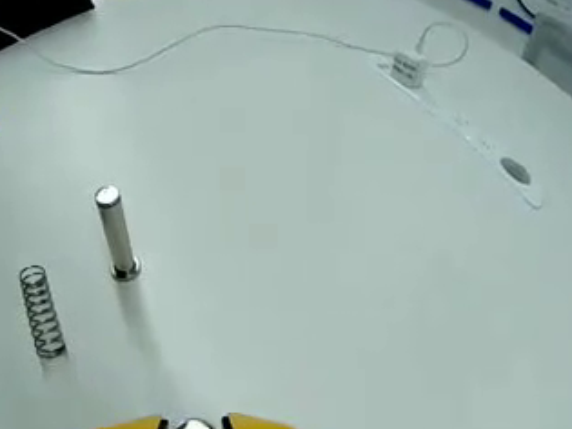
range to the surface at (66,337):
16.1 centimetres
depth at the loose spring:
15.8 centimetres
